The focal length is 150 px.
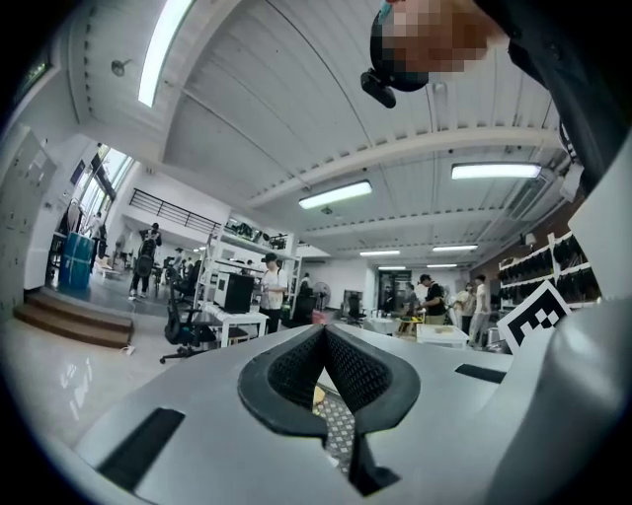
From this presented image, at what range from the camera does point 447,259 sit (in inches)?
191.16

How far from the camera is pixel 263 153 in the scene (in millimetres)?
1818

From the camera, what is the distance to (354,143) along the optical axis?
1558 mm

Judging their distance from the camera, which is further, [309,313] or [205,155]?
[309,313]

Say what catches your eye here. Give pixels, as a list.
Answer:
- mesh (340, 434)
- cup (318, 397)

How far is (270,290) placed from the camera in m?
2.157

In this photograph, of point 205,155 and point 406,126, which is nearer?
point 406,126

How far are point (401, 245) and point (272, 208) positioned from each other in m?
4.111

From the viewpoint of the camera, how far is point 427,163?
1.578 metres

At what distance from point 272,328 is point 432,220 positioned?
368.1cm

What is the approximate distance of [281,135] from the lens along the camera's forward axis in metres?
1.529

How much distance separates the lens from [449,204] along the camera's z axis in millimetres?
2235

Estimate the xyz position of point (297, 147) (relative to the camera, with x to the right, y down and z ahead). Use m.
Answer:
(-0.270, -1.365, 1.700)

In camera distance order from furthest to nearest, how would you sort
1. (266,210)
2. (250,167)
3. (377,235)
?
(377,235)
(266,210)
(250,167)

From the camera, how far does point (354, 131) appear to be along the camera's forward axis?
1396 millimetres

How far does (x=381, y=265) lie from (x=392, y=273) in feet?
2.870

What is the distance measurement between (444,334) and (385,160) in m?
2.171

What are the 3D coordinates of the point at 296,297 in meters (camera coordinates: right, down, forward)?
(-0.491, 1.032, 3.269)
